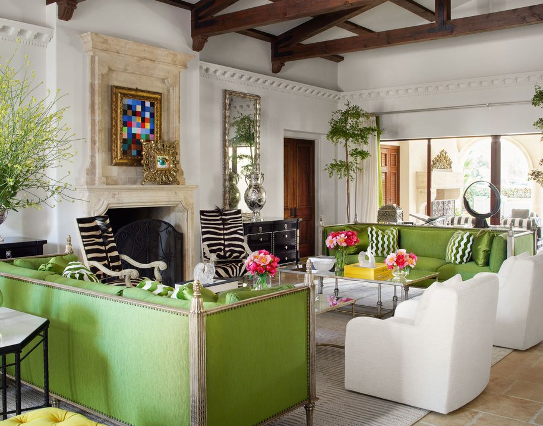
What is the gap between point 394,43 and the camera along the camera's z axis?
324 inches

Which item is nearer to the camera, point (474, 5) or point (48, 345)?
point (48, 345)

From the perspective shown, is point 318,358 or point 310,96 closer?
point 318,358

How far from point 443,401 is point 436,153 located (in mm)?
9853

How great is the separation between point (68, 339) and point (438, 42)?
812 cm

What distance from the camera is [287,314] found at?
9.75 feet

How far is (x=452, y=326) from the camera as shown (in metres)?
3.20

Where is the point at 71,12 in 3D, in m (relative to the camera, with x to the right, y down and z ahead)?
(-2.03, -2.03, 5.69)

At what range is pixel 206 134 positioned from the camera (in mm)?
7837

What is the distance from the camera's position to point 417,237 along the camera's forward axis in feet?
22.7

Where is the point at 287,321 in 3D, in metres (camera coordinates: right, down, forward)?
(0.09, 0.58, 2.97)

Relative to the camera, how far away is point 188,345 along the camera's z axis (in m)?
2.49

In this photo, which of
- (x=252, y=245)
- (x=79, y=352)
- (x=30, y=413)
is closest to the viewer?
(x=30, y=413)

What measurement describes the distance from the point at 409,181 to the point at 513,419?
31.8 feet

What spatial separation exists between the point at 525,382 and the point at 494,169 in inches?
258

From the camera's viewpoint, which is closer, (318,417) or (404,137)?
(318,417)

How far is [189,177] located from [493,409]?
4658mm

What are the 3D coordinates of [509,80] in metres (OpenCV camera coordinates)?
(3.70, -2.06, 8.61)

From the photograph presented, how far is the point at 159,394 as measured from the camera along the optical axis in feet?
8.59

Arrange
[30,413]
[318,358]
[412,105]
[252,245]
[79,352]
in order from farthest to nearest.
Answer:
[412,105], [252,245], [318,358], [79,352], [30,413]

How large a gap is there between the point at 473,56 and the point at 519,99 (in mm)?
1036

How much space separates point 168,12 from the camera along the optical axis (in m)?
6.80

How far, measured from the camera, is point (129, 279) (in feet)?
16.9
